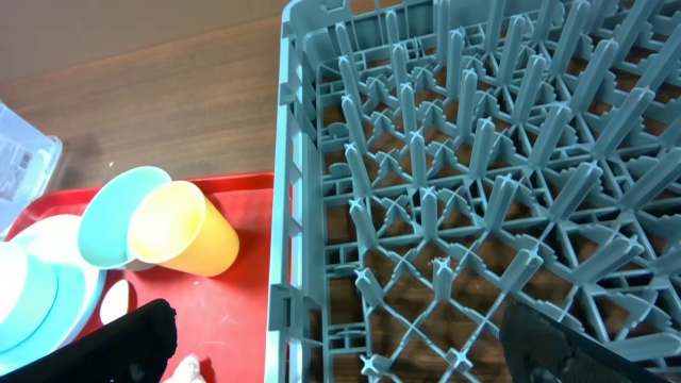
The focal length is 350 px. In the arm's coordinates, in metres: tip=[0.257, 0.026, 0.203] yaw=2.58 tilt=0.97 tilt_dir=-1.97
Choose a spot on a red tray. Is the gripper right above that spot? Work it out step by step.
Red tray: at (218, 303)
Going straight down, the gripper lands at: (398, 363)
Error right in the picture ≈ -0.173 m
Error up in the picture ≈ 0.054 m
Picture right, in the arm's axes = (cos(yaw), sin(yaw)) = (cos(2.58), sin(2.58)) = (-0.846, 0.533)
Picture up, in the arm's axes = (-sin(yaw), cos(yaw)) = (-0.533, -0.846)
Move = error right · picture right + error up · picture up = -0.173 · (-0.846, 0.533) + 0.054 · (-0.533, -0.846) = (0.118, -0.138) m
Goal = tip + move = (0.257, 0.026) + (0.118, -0.138) = (0.375, -0.112) m
Length of the move = √(0.118² + (-0.138)²) = 0.182 m
Lined up (within 0.02 m)? 0.182 ≥ 0.02, so no
